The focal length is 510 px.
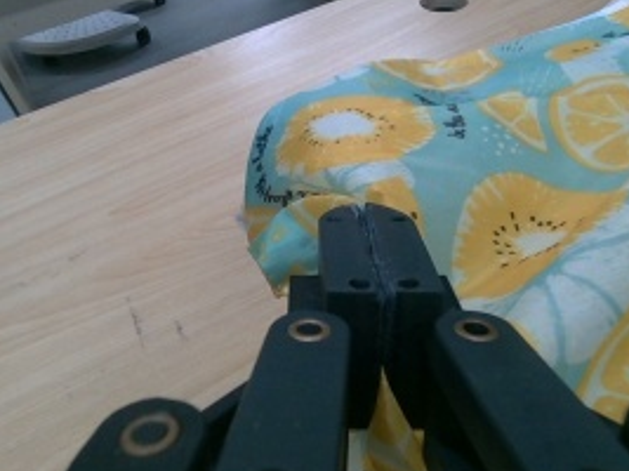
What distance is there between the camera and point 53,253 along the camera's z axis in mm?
336

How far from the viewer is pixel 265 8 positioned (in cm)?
192.7

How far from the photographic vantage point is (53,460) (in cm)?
24.2

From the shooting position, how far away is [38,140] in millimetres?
429

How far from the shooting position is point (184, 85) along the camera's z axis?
0.465m

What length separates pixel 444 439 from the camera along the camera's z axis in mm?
73

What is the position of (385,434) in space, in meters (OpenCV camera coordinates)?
(0.011, 0.032, 0.084)

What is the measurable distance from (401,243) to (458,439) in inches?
1.33

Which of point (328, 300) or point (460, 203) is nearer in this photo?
point (328, 300)

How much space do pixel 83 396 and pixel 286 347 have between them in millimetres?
238

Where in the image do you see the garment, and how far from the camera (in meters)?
[564,173], 0.119 meters

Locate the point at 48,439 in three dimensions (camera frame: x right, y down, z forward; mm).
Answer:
(-130, 99, 250)

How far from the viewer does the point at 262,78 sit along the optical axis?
0.460 meters

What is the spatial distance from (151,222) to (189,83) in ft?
0.582

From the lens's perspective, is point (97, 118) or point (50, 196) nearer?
point (50, 196)

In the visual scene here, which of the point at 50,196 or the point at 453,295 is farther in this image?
the point at 50,196

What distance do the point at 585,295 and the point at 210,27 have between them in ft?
6.476

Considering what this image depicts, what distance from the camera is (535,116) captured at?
0.418 feet
